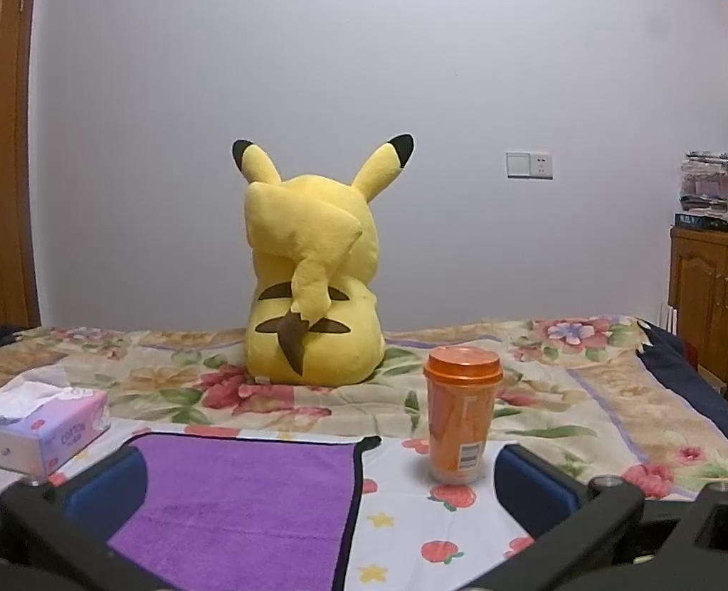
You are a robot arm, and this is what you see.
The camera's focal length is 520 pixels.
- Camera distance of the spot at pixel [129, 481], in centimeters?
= 10.9
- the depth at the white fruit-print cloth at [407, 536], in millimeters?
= 431
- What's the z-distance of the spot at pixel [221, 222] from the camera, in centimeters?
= 186.6
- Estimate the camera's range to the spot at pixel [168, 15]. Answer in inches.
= 68.0
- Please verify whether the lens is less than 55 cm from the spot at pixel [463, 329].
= No
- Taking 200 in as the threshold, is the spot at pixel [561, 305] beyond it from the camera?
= No
